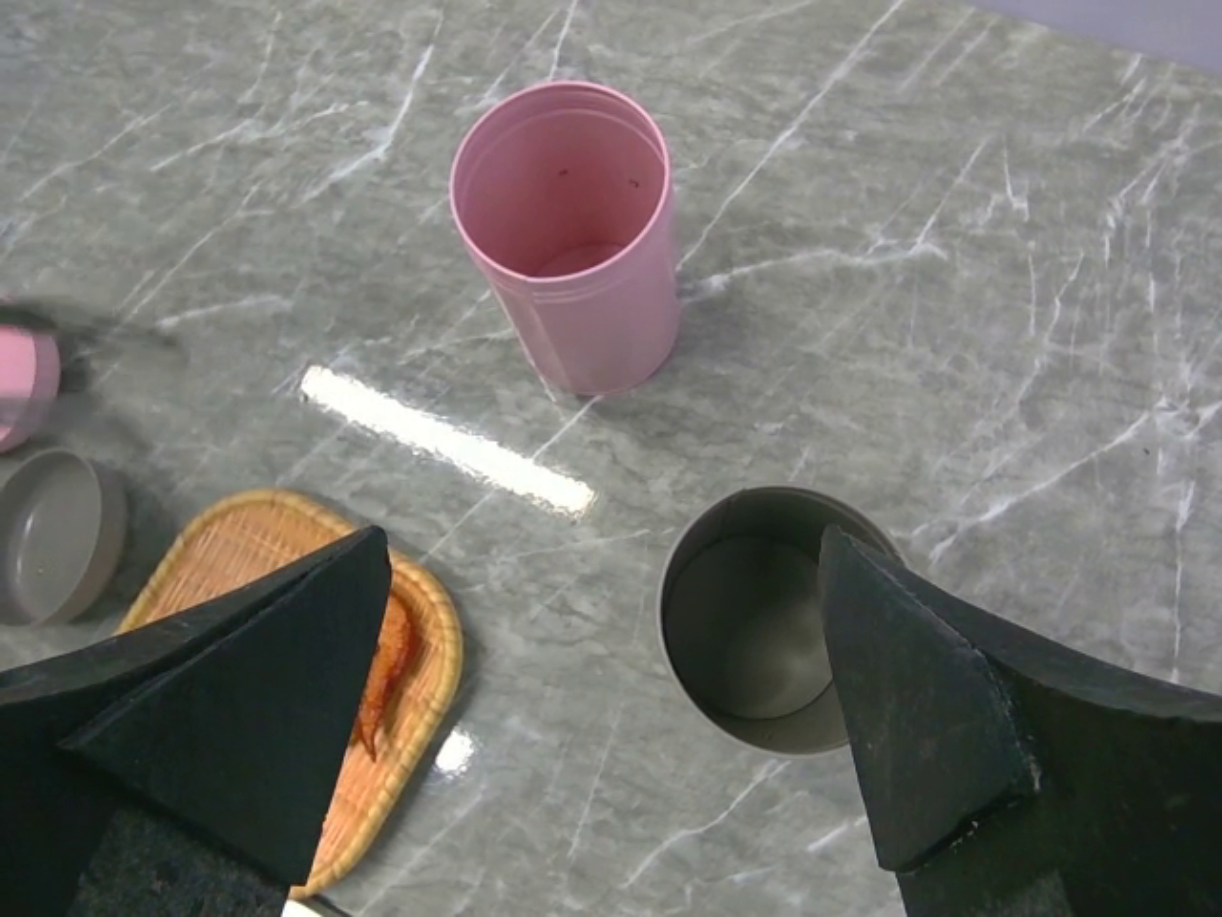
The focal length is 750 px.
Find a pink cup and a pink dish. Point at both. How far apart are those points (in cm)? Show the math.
Pink cup: pixel (562, 199), depth ≈ 44.4 cm
Pink dish: pixel (35, 377), depth ≈ 47.8 cm
Offset in the image plane ≈ 35.7 cm
Depth offset = 47.8 - 44.4 = 3.4 cm
Straight-line distance = √(offset in the image plane² + depth offset²) = √(35.7² + 3.4²) = 35.9 cm
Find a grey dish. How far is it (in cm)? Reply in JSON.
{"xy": [62, 501], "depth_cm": 49.3}
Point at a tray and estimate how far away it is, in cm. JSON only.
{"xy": [256, 530], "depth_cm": 46.0}
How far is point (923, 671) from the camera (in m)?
0.095
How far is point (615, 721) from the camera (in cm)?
43.2
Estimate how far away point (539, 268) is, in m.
0.487
